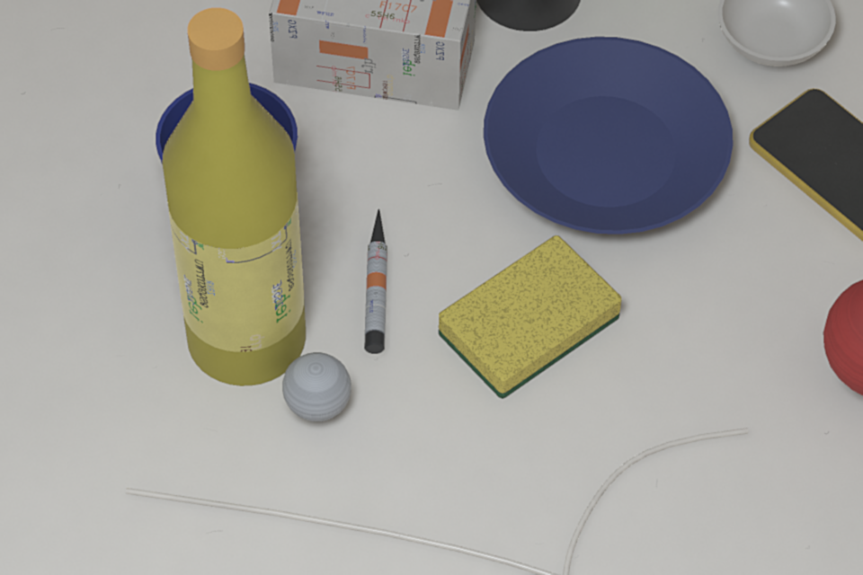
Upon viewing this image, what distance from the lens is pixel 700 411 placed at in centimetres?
152.9

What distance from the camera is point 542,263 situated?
1.56 metres

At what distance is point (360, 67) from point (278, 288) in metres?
0.24

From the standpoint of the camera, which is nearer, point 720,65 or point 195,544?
point 195,544

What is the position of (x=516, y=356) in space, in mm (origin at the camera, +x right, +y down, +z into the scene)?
(53, 43, 1522)

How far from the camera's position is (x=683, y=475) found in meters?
1.50

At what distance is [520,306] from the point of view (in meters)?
1.54

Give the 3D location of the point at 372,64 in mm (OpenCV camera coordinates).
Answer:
(-39, -149, 1638)

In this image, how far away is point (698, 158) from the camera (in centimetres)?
162.5

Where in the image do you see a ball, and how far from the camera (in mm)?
[316,386], 1491 mm

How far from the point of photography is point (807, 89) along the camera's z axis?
5.494ft

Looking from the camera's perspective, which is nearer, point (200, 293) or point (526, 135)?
point (200, 293)

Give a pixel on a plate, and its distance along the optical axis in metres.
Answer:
[608,135], 1.646 metres

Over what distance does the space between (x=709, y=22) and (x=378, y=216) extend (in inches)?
11.32

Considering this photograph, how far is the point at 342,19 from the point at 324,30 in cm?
1.5

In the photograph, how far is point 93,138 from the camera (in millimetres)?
1647

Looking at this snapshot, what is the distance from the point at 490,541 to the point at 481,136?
1.013 ft

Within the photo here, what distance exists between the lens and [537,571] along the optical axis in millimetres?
1462
